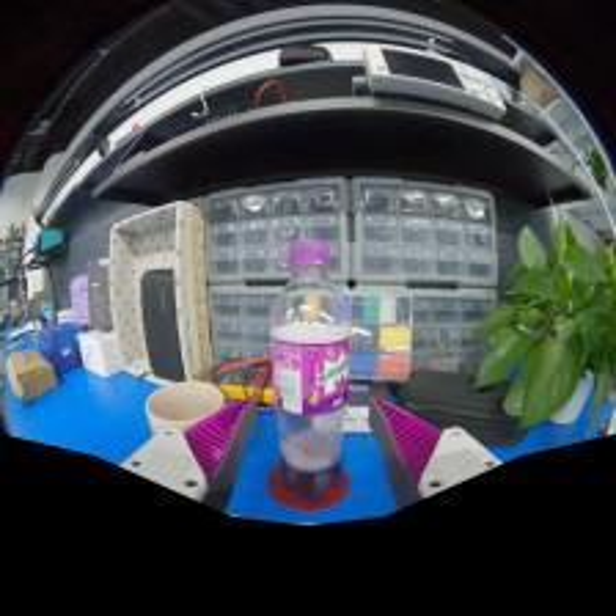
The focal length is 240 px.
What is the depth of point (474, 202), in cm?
32.2
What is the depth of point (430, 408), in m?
0.249
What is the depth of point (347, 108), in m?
0.221
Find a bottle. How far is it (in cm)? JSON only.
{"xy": [309, 323], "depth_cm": 15.3}
